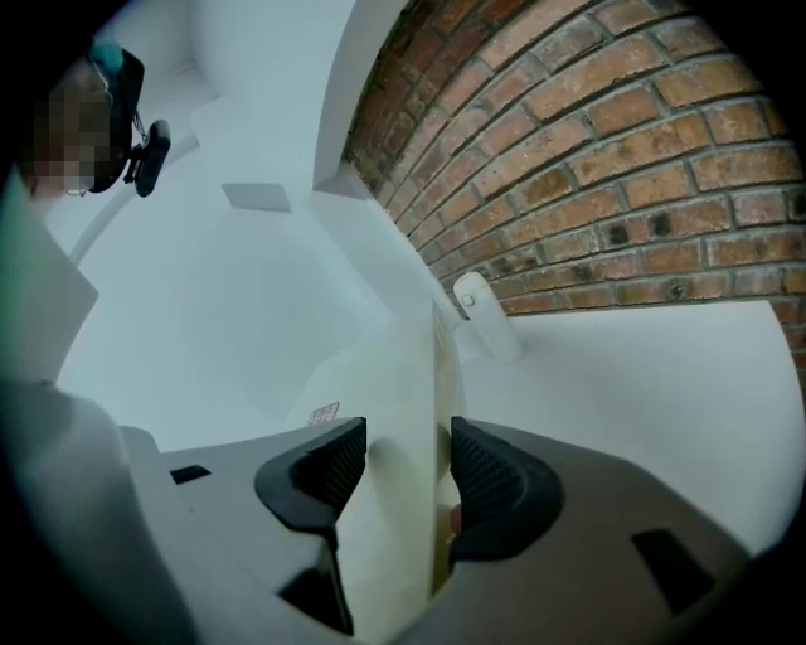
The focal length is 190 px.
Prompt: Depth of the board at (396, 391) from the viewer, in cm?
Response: 13.9 cm.

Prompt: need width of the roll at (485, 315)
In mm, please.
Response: I'd estimate 67 mm.

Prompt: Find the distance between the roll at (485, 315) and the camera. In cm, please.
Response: I'd say 34.5 cm.

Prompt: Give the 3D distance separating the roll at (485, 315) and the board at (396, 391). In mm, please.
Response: My estimate is 268 mm.

